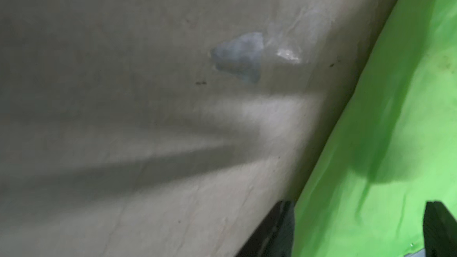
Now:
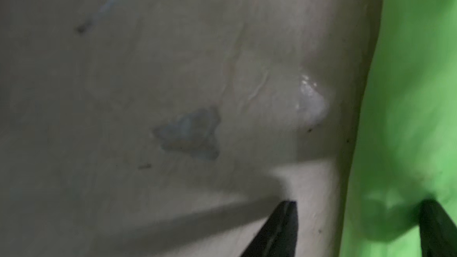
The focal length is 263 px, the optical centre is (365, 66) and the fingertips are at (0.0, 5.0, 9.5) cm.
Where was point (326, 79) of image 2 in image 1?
[349, 19]
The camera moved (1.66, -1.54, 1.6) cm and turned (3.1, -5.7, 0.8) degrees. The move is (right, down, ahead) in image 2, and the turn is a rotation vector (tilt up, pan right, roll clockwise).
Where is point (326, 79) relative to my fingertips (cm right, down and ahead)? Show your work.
Match in image 1: (349, 19)
Lens distortion: small
Without the rotation = (349, 19) rotated by (-3.1, 5.7, -0.8) degrees = (375, 34)
Parallax in x = 375 - 326 = 49 px
Pixels from centre = 375 - 365 = 10 px
Depth = (focal length * move right - pixels from centre * move ahead) / parallax = (263 * 1.66 - 10 * 1.6) / 49 = (436.58 - 16) / 49 = 420.58 / 49 = 8.6 cm
Right of the camera = (x - centre x) * depth / focal length = (326 - 365) * 8.6 / 263 = -1.3 cm
Down from the camera = (y - centre y) * depth / focal length = (79 - 66) * 8.6 / 263 = 0.4 cm
From the fingertips = (right, down, depth) - fingertips = (-1.3, 0.4, 8.6) - (0.0, 5.0, 9.5) = (-1.3, -4.6, -0.9) cm
Would closing now pinch that exact spot? no
